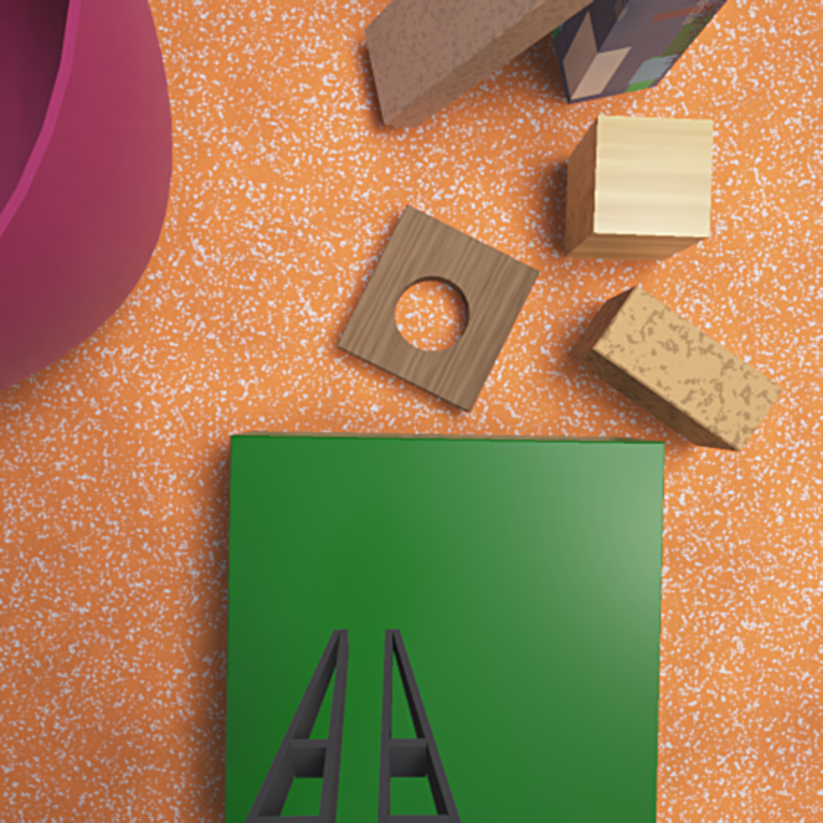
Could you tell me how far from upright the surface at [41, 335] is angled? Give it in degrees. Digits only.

7

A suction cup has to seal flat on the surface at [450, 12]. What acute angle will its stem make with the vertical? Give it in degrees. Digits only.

52

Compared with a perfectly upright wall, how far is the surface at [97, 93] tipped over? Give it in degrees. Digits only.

1

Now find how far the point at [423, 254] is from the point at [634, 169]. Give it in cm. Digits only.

8.7

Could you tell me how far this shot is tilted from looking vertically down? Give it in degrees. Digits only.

2

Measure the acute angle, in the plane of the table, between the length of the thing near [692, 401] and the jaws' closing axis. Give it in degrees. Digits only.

35

